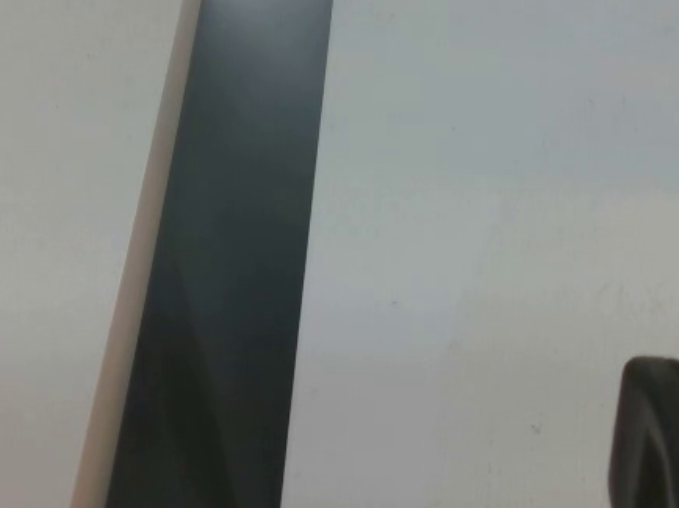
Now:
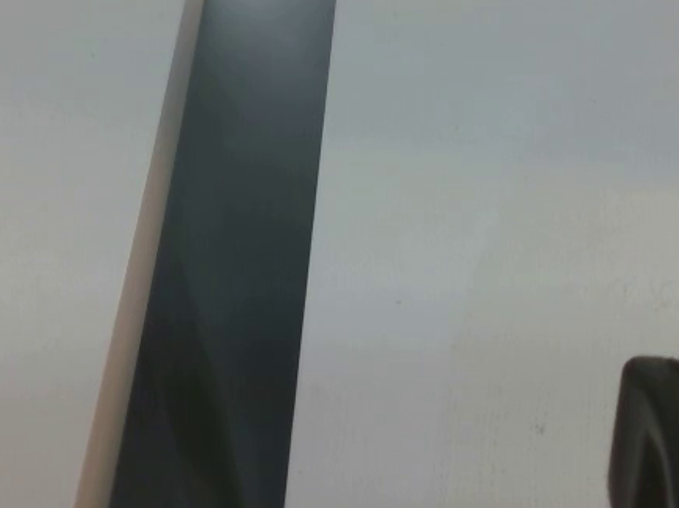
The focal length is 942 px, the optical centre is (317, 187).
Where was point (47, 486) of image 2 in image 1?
[44, 489]
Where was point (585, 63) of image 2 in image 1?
[582, 65]
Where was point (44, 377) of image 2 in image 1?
[41, 380]
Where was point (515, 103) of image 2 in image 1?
[511, 106]
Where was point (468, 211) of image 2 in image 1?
[464, 214]
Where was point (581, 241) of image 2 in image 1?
[576, 243]
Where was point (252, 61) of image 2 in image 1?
[250, 63]
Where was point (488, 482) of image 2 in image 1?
[484, 484]
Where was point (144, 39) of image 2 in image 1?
[141, 41]
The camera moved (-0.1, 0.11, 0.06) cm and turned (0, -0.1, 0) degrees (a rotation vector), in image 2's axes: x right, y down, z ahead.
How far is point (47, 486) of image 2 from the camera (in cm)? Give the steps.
Same point in image 1: (44, 489)
Lens distortion: small
Without the rotation = (44, 489) rotated by (0, 0.1, 0) degrees = (46, 489)
Parallax in y = 489 - 486 = 3 px, too small to triangulate
Depth ≈ 31.7 cm
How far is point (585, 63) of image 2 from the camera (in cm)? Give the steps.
Same point in image 1: (582, 65)
Lens distortion: small
Without the rotation = (582, 65) rotated by (0, 0.1, 0) degrees = (584, 65)
Parallax in y = 65 - 63 = 2 px, too small to triangulate
Depth ≈ 46.9 cm
